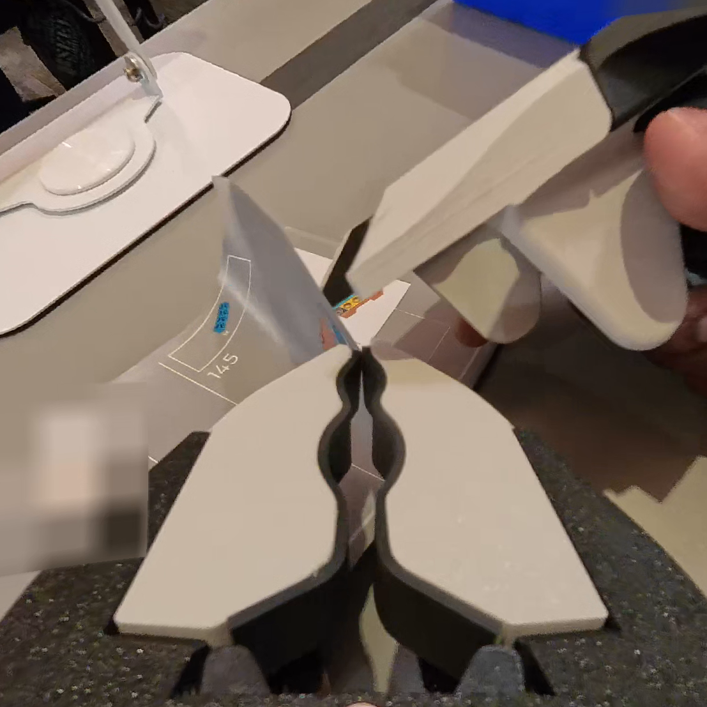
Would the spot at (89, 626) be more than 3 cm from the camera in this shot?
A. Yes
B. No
A.

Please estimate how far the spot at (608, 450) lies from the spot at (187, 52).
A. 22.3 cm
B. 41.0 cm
B.

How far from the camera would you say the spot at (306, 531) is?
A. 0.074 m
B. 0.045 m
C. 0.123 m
A.

